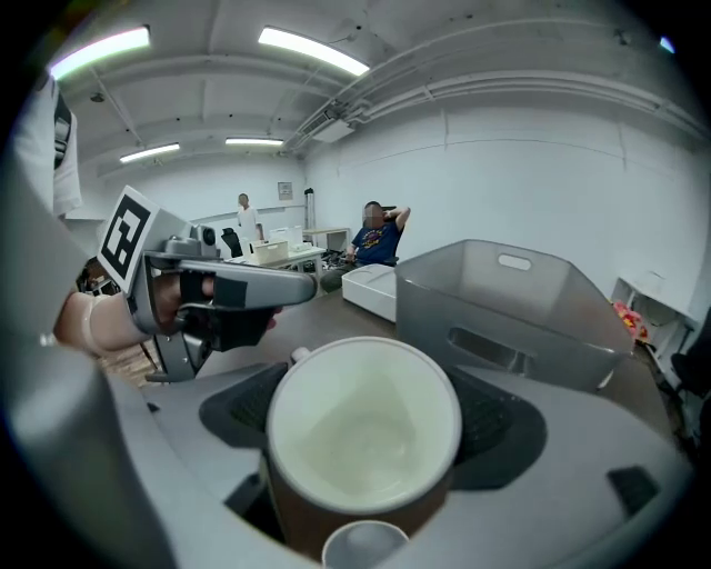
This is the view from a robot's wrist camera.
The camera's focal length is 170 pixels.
Q: Quick sanity check: the surface at (x=222, y=179) more than 160 cm out from the camera? True or false?
A: true
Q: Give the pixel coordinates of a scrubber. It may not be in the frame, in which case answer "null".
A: null
Q: Tell me: the surface at (x=370, y=170) or the mug at (x=361, y=439), which is nearer the camera? It may not be in the frame, in which case answer "null".
A: the mug at (x=361, y=439)
